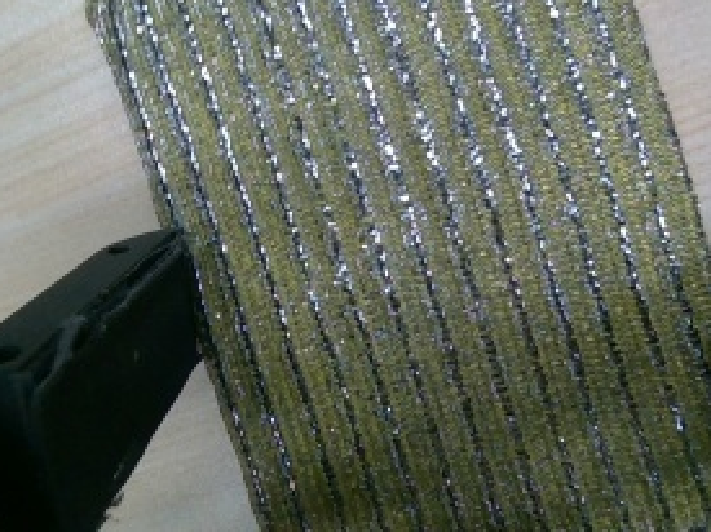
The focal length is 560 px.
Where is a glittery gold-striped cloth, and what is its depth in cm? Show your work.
Location: (381, 65)
Opposite edges: (209, 326), (683, 168)
Size in pixels = √((683 − 209)² + (326 − 168)²) = 500 px
Actual size ≈ 8.2 cm
Depth = focal length × actual size / size in pixels = 560 × 8.2 / 500 = 9.2 cm
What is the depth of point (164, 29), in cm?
9.5
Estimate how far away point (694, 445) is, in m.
0.09
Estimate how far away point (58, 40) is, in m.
0.12
